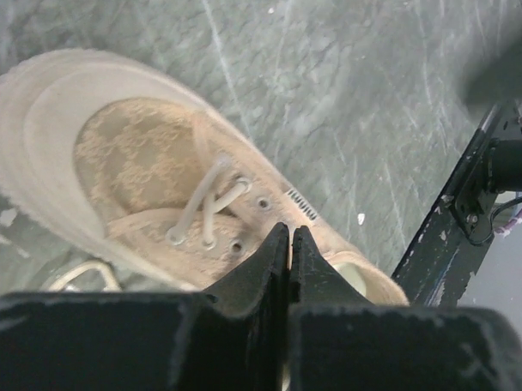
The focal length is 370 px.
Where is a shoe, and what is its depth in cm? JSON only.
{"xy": [111, 153], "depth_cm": 16.3}
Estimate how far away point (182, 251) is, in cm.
17.9
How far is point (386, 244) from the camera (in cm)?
35.2
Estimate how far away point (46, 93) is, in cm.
14.1
